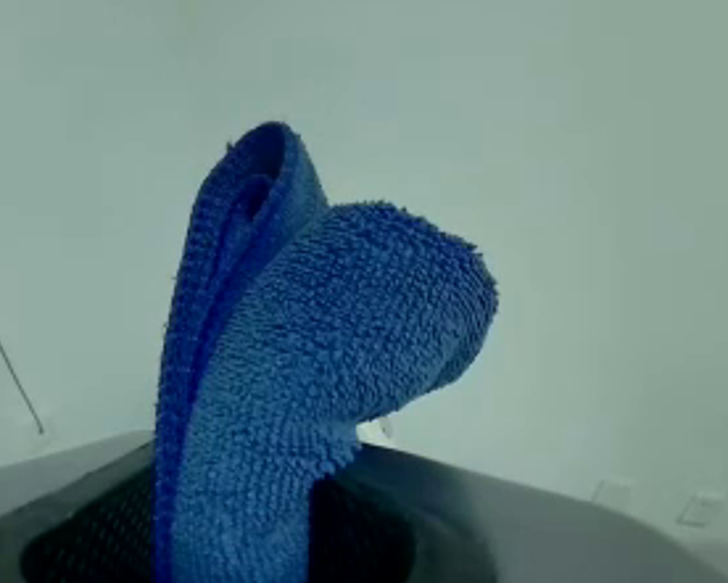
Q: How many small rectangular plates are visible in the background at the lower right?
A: Two
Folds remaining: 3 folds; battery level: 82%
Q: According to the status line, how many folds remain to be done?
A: 3 folds
Q: How far is the blue cloth at 273,420 away from pixel 539,72, in cm? Use a full sentence.
A: The distance separating the blue cloth at 273,420 and pixel 539,72 is roughly 89.1 centimeters.
Q: Looking at this photo, what's the depth of pixel 315,449, in cm? Use a full sentence.
A: From where the picture was taken, pixel 315,449 is about 6.8 centimeters away.
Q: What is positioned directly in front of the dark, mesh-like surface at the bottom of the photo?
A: A blue cloth
Q: Tell me the distance between the camera and pixel 497,149. Measure in cm. Use a full sentence.
A: Pixel 497,149 lies at roughly 81.5 centimeters from the camera.
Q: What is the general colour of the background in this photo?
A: The background is a pale greyish green.
Q: Estimate the distance between the camera and the blue cloth at 273,420. Measure in cm. Use a full sentence.
A: Along the camera's viewing axis, the blue cloth at 273,420 is 6.5 centimeters out.
